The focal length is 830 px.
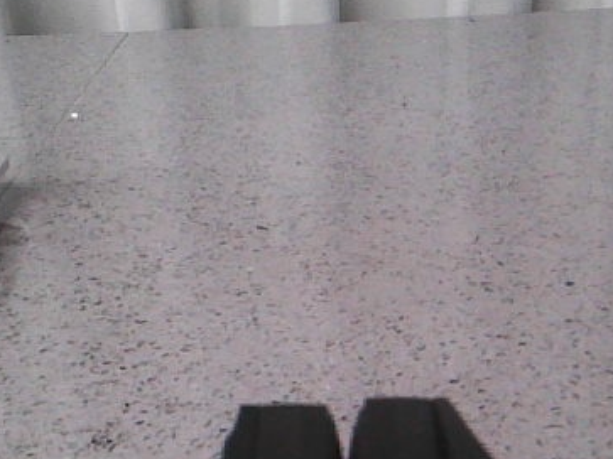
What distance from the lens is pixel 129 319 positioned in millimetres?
290

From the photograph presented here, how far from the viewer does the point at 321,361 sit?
262mm

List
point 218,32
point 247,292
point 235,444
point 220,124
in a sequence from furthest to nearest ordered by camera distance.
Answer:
1. point 218,32
2. point 220,124
3. point 247,292
4. point 235,444

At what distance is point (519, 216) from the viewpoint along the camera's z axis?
347mm

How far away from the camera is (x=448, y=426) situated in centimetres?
10.0

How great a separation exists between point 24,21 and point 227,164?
0.35 meters

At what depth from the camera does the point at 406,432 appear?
0.10 m

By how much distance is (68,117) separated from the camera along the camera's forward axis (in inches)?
19.35

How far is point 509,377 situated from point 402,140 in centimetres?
20.3

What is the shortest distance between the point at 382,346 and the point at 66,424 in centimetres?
9.9

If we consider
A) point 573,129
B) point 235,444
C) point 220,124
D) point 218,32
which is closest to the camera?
point 235,444

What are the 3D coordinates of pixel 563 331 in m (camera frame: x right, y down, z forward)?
(0.084, 0.033, 0.270)

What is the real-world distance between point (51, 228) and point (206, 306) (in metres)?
0.10

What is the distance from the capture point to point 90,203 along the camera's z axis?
1.252 feet

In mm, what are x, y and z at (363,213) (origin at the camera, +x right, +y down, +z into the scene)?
(25, -7, 358)

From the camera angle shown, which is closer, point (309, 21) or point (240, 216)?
point (240, 216)

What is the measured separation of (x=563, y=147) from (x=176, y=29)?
0.37 meters

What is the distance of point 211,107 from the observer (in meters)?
0.50

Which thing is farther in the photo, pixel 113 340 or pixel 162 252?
pixel 162 252

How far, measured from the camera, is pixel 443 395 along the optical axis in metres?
0.24

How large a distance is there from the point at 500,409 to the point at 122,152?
267mm

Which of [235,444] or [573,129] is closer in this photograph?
[235,444]

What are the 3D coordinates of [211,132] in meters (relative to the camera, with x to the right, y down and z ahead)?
(-0.052, -0.053, 0.459)
